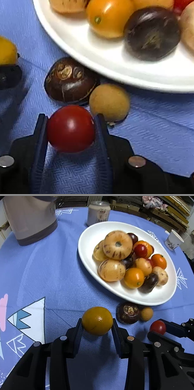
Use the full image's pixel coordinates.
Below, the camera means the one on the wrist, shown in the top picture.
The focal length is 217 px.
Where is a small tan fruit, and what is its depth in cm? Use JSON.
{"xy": [109, 101], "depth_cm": 13.9}
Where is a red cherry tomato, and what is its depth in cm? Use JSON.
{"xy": [70, 128], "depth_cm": 10.8}
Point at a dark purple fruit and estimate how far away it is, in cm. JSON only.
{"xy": [70, 79], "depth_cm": 15.6}
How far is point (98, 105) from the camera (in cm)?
14.1
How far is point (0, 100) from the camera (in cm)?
19.3
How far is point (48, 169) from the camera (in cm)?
15.4
